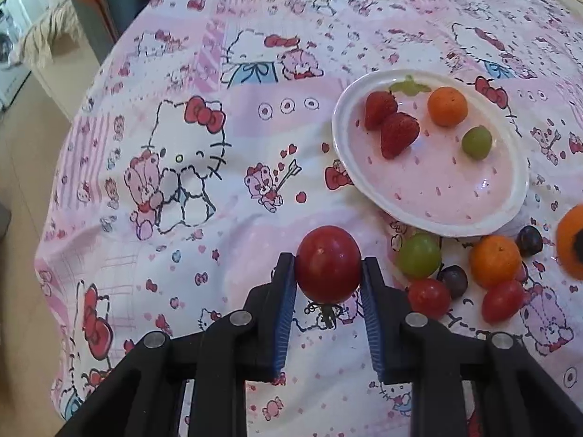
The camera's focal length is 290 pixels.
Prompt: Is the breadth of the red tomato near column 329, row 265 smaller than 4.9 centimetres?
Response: yes

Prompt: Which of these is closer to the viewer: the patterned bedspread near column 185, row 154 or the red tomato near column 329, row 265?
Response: the red tomato

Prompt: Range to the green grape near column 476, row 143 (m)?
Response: 0.252 metres

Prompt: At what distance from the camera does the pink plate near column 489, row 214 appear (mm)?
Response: 221 millimetres

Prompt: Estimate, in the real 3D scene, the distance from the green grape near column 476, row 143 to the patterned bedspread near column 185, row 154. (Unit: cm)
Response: 26.9 centimetres

